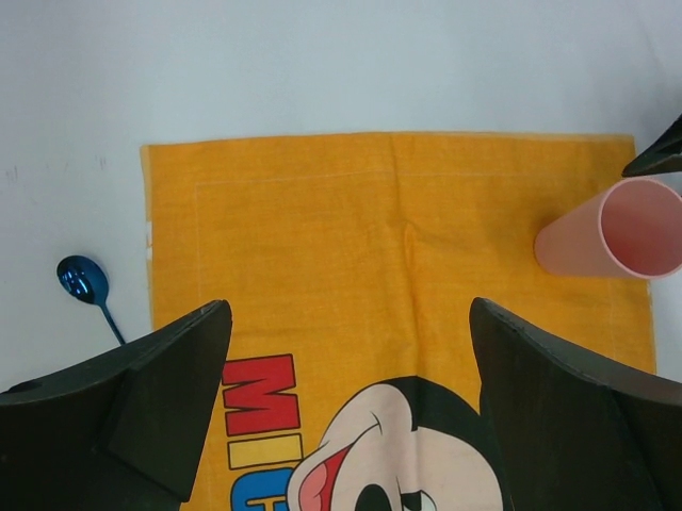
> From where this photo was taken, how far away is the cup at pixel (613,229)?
~42.5 cm.
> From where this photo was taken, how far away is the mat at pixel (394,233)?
~45.5 cm.
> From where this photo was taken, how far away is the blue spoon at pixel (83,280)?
~41.1 cm.
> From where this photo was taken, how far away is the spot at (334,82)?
~47.9 cm.
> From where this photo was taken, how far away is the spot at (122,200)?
~44.3 cm.
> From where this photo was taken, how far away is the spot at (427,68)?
~49.1 cm.
